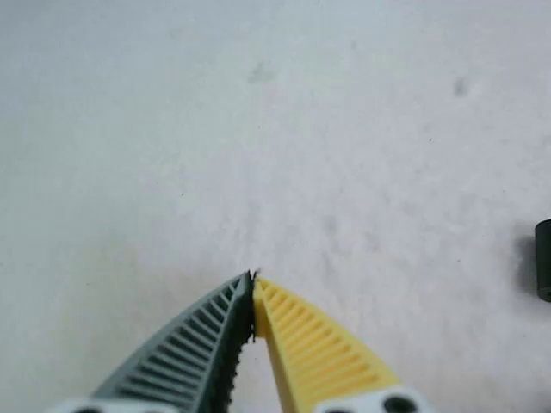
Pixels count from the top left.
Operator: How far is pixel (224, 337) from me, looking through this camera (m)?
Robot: 0.099
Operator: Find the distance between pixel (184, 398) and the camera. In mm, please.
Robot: 79
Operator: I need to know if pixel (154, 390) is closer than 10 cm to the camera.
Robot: Yes.
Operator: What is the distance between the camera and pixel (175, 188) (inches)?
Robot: 9.0
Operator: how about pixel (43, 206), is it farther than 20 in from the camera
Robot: No.
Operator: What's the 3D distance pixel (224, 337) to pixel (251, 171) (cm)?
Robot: 14.1
